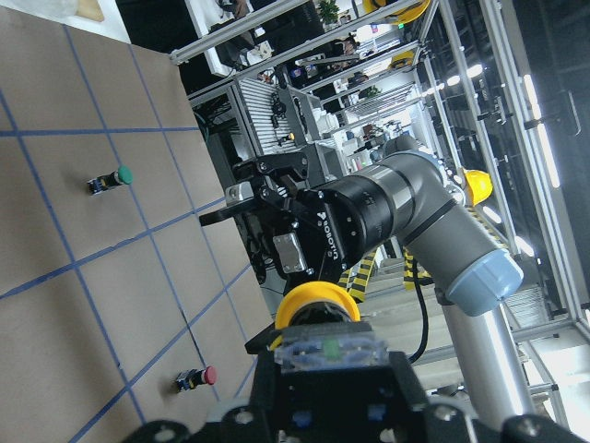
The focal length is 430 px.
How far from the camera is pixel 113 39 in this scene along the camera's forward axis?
106.3 centimetres

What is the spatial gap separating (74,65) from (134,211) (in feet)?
1.075

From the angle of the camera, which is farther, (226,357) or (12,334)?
(226,357)

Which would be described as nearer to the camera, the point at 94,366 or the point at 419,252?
the point at 419,252

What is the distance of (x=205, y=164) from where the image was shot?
4.233ft

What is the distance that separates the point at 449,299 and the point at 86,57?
901mm

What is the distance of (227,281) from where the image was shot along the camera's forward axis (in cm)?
118.1

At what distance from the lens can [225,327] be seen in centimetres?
109.0

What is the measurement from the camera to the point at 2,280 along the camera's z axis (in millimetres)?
606

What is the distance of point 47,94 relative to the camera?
0.800 metres

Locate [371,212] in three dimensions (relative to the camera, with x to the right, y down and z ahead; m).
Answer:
(0.055, -0.006, 0.348)

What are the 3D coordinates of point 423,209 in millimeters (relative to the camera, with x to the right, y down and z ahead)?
(124, -12, 441)

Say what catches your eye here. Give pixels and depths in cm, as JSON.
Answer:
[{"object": "yellow cap", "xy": [319, 303], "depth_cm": 19.9}]

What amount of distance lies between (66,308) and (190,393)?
0.327m

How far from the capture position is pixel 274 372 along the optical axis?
0.454 feet

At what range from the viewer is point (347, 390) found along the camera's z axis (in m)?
0.134

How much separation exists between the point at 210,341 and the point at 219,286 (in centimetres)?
16.3

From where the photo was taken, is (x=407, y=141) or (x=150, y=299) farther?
(x=150, y=299)
